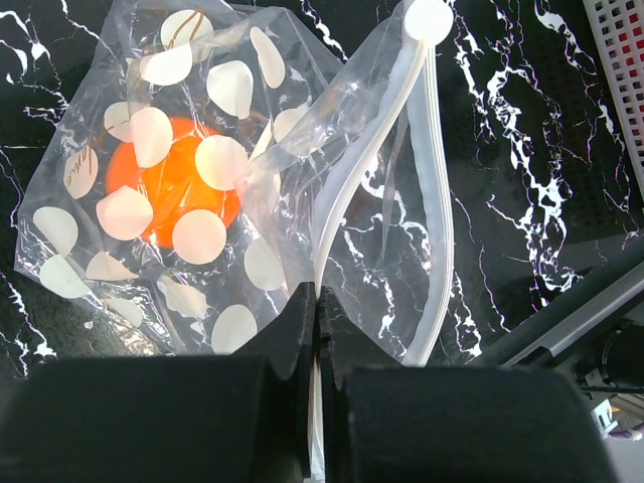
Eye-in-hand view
- Next: point (270, 264) or point (533, 111), which is closer to the camera?
- Point (270, 264)
- Measure the straight-line distance from point (270, 264) to point (134, 60).
- 6.3 inches
- What's the z-distance of point (506, 116) from the camera?
- 13.4 inches
- Is it point (618, 406) or point (134, 60) that's closer to the camera?
- Point (134, 60)
- Please report the distance between the lens and point (36, 137).
- 9.6 inches
- Give an estimate of the distance between point (70, 345) and point (506, 116).
- 15.1 inches
- Depth estimate for point (70, 345), please.
- 10.2 inches
